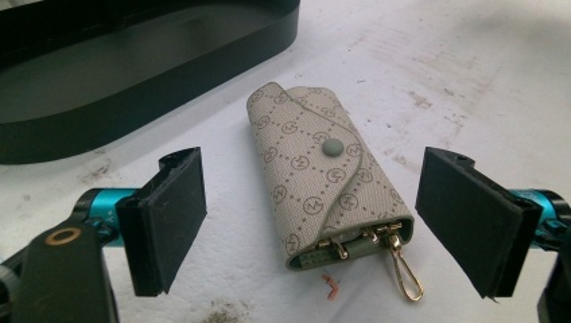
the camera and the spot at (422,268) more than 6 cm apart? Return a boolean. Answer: true
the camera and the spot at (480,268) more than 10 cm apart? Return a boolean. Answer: false
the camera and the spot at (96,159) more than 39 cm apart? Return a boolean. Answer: false
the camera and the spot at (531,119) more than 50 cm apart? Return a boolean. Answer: false
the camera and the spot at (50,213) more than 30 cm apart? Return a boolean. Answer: false
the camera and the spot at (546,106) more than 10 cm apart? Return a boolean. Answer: true
